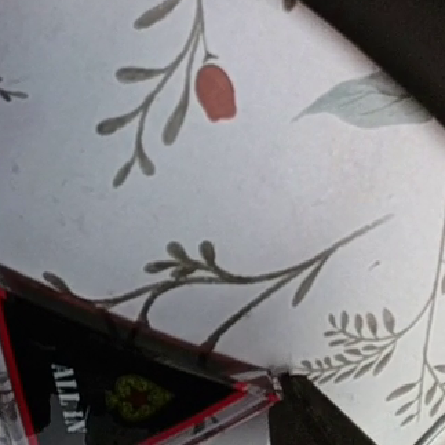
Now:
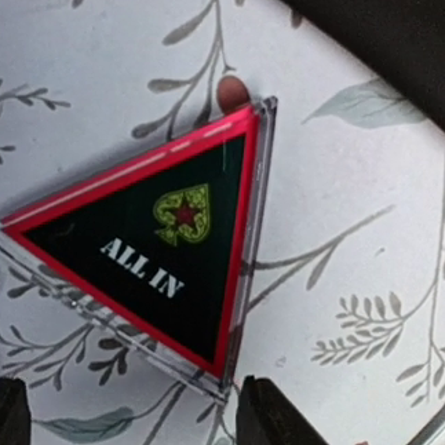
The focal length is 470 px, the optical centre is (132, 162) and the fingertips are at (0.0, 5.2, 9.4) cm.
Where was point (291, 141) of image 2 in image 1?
[280, 141]
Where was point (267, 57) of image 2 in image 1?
[255, 44]
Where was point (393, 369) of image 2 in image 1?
[383, 389]
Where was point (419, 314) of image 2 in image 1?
[414, 331]
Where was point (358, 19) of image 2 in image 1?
[361, 4]
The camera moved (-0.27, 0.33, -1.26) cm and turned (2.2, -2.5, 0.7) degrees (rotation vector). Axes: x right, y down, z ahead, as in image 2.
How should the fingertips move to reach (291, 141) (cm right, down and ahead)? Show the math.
In image 1: (280, 141)
Lens distortion: small
With the camera's turn undone = (280, 141) rotated by (-2.2, 2.5, -0.7) degrees = (303, 157)
Parallax in y = 157 - 141 = 16 px
Pixels from centre = 157 - 162 = -5 px
Depth = (focal length · move down - pixels from centre · move ahead) / parallax = (470 · 0.33 - (-5) · (-1.26)) / 16 = (155.1 - 6.3) / 16 = 148.8 / 16 = 9.3 cm
Right of the camera ≈ 3.3 cm
Down from the camera ≈ -0.4 cm
Offset = (right, down, depth) - fingertips = (3.3, -0.4, 9.3) - (0.0, 5.2, 9.4) = (3.3, -5.6, -0.1) cm
Between the fingers? no
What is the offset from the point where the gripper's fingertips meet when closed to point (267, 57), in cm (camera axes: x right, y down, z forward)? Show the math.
In image 1: (255, 44)
Lens distortion: small
With the camera's turn undone = (255, 44) rotated by (-2.2, 2.5, -0.7) degrees = (275, 60)
Parallax in x = 275 - 267 = 8 px, too small to triangulate
Depth by eye ≈ 9.4 cm
Right of the camera = (x - centre x) · depth / focal length = (267 - 132) · 9.4 / 470 = 2.7 cm
Down from the camera = (y - centre y) · depth / focal length = (57 - 162) · 9.4 / 470 = -2.1 cm
Offset = (right, down, depth) - fingertips = (2.7, -2.1, 9.4) - (0.0, 5.2, 9.4) = (2.7, -7.3, 0.0) cm
Between the fingers? no
